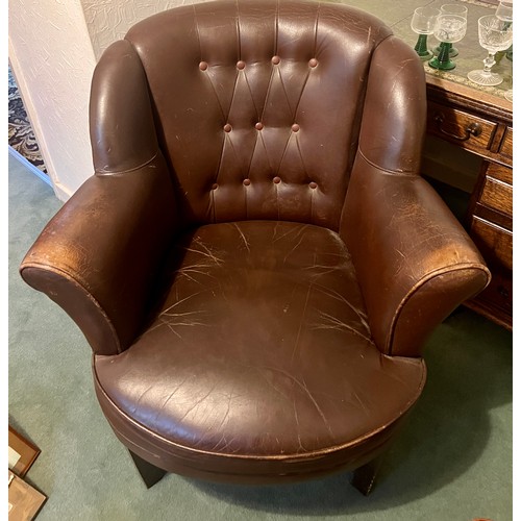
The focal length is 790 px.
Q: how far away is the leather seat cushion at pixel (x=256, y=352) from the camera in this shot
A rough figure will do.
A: 1.4 m.
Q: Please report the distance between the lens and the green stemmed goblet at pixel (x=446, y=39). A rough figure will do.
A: 1.6 m.
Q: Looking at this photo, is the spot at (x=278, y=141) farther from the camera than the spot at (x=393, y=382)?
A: Yes.
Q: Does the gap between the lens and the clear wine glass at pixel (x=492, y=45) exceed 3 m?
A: No.
